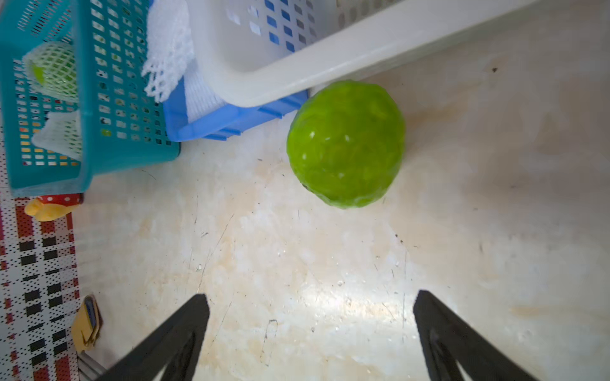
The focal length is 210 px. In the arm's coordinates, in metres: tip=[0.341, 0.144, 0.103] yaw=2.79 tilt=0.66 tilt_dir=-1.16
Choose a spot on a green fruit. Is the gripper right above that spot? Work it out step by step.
Green fruit: at (325, 129)
Going straight down, the gripper lands at: (362, 251)
Error right in the image ≈ -0.001 m
Error up in the image ≈ 0.079 m
Image right, in the arm's axes = (cos(yaw), sin(yaw)) = (cos(2.79), sin(2.79)) = (-0.939, 0.344)
Image up, in the arm's axes = (-sin(yaw), cos(yaw)) = (-0.344, -0.939)
Move = error right × image right + error up × image up = -0.001 × (-0.939, 0.344) + 0.079 × (-0.344, -0.939) = (-0.026, -0.075) m
Goal = tip + move = (0.341, 0.144) + (-0.026, -0.075) = (0.315, 0.069) m
Distance to move = √((-0.026)² + (-0.075)²) = 0.079 m
Lined up (within 0.02 m)? 0.079 ≥ 0.02, so no
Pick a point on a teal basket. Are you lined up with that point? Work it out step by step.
Teal basket: at (125, 140)
Going straight down, the gripper lands at: (362, 251)
Error right in the image ≈ -0.232 m
Error up in the image ≈ 0.094 m
Image right, in the arm's axes = (cos(yaw), sin(yaw)) = (cos(2.79), sin(2.79)) = (-0.939, 0.344)
Image up, in the arm's axes = (-sin(yaw), cos(yaw)) = (-0.344, -0.939)
Move = error right × image right + error up × image up = -0.232 × (-0.939, 0.344) + 0.094 × (-0.344, -0.939) = (0.186, -0.168) m
Goal = tip + move = (0.341, 0.144) + (0.186, -0.168) = (0.527, -0.024) m
Distance to move = √(0.186² + (-0.168)²) = 0.251 m
Lined up (within 0.02 m)? 0.251 ≥ 0.02, so no
